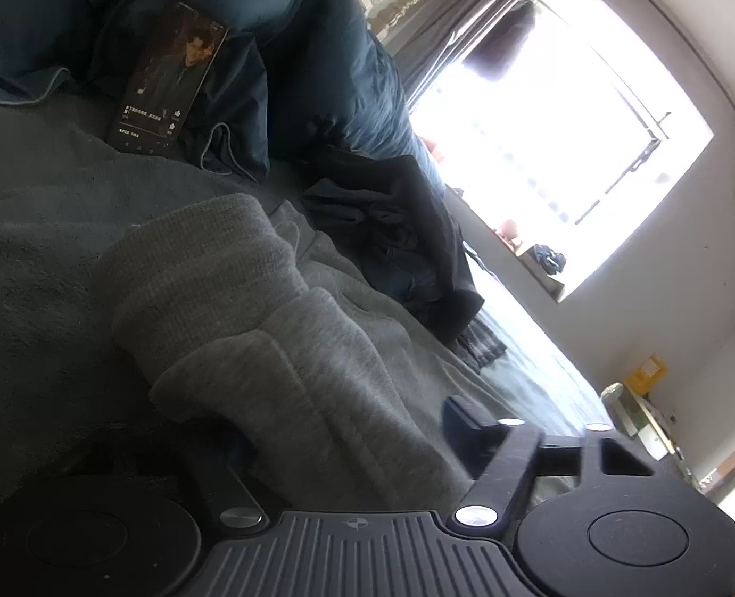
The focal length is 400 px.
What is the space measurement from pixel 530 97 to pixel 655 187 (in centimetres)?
103.5

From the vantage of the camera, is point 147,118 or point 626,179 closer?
point 147,118

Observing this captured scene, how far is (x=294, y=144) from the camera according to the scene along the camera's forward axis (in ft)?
1.839

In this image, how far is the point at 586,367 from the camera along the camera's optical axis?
7.390ft

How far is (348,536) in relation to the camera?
60 millimetres

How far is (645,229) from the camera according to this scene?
1.975 metres

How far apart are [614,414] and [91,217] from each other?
2.590 m

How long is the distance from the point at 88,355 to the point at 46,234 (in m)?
0.070

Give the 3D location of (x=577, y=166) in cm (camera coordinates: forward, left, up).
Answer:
(249.6, -151.7, 95.8)

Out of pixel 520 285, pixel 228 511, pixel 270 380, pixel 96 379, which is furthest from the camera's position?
pixel 520 285

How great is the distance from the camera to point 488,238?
7.406ft

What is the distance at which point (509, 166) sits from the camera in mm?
2649

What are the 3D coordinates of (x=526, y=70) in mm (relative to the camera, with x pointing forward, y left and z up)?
(2240, -1076, 1548)

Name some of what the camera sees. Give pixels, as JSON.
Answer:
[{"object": "grey garment", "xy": [261, 331]}, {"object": "bed", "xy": [11, 256]}]

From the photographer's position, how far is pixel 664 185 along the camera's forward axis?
6.393ft

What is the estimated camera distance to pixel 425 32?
1.784 metres

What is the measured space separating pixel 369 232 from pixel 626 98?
276.8 centimetres

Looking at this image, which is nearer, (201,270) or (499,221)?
(201,270)
